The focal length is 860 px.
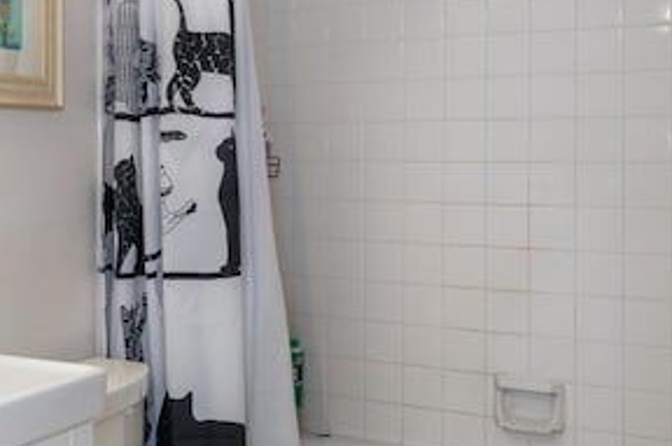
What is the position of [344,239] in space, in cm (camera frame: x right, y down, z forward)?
(2, 5, 269)

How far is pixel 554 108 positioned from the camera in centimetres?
246

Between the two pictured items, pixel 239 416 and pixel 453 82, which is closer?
pixel 239 416

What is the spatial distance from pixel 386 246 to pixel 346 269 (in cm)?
15

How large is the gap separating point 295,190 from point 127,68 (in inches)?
38.2

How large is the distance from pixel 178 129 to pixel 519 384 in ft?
4.05

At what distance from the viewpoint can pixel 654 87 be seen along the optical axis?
238 cm

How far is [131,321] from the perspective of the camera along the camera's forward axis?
1.90 metres

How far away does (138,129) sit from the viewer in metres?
1.87

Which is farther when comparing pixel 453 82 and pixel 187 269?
pixel 453 82

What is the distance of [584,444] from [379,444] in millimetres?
561

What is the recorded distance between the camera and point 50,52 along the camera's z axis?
68.4 inches

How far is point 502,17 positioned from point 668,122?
20.0 inches

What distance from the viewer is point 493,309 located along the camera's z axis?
100 inches

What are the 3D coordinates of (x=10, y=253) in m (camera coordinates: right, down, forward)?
(-0.66, 0.06, 1.68)

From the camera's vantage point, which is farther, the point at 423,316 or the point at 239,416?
the point at 423,316

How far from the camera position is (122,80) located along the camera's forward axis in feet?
6.13

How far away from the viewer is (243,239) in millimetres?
1982

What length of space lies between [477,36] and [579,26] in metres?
0.27

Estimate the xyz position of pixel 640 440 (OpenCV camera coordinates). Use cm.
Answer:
(77, 56, 244)

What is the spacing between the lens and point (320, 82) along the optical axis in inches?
106
